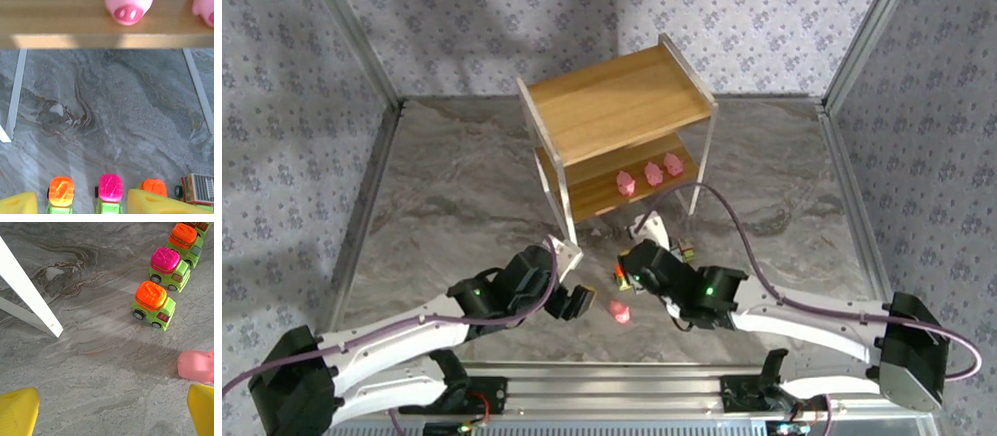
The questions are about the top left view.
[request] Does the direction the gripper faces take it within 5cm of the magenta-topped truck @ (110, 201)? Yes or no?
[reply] No
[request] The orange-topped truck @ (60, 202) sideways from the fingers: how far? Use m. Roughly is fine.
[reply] Looks like 0.02m left.
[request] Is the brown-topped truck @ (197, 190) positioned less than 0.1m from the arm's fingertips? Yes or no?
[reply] No
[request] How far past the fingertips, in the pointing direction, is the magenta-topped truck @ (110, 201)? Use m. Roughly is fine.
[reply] It's 0.08m.
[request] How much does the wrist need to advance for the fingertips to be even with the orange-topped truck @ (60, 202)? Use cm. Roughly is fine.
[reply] Around 8cm to go.
